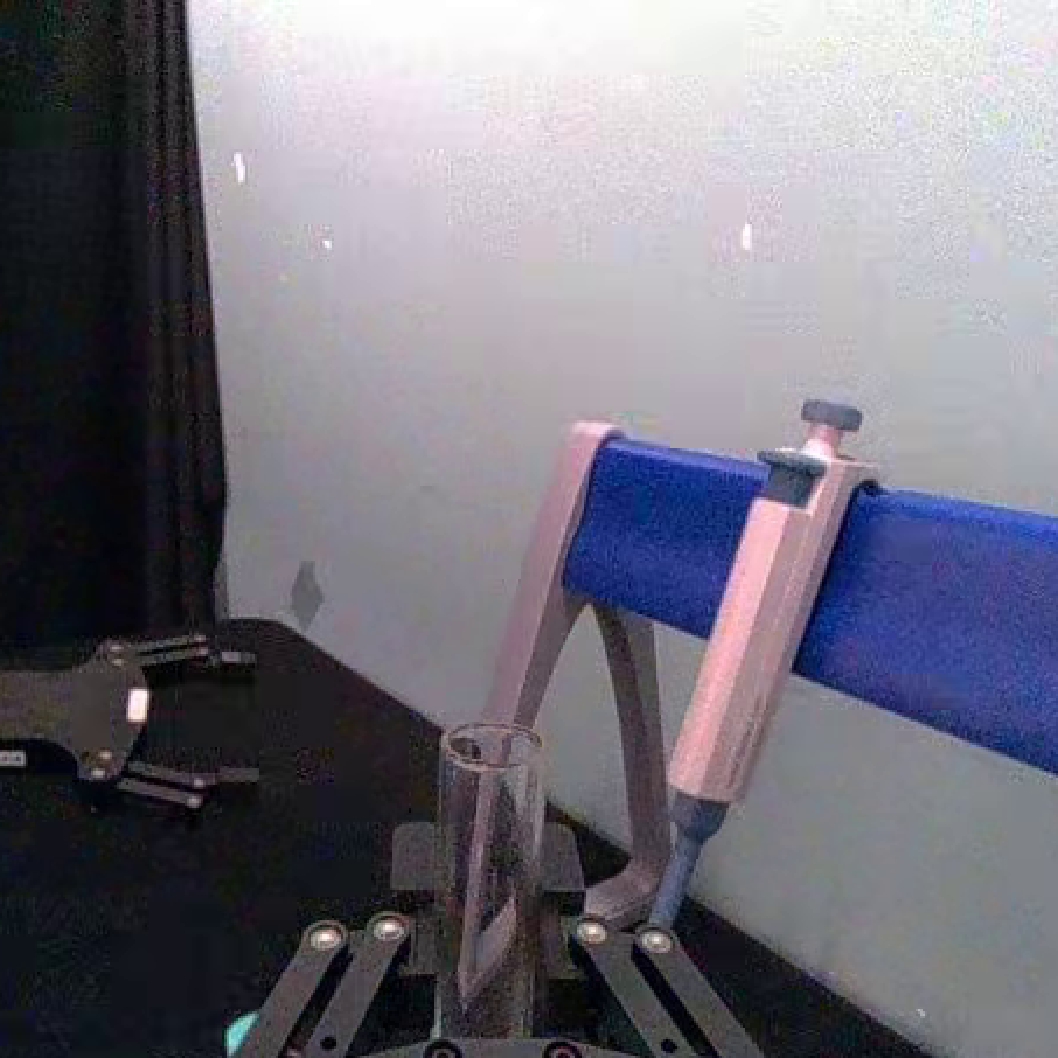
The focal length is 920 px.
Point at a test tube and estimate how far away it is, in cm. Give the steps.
Location: (489, 795)
Opposite edges: (437, 880), (538, 880)
Size in the image = 538 - 437 = 101 px
True size: about 1.6 cm
Distance = focal length * true size / size in the image = 920 * 1.6 / 101 = 14.6 cm
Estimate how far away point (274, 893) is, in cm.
50.9
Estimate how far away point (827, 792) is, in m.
0.449
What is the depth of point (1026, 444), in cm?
35.7
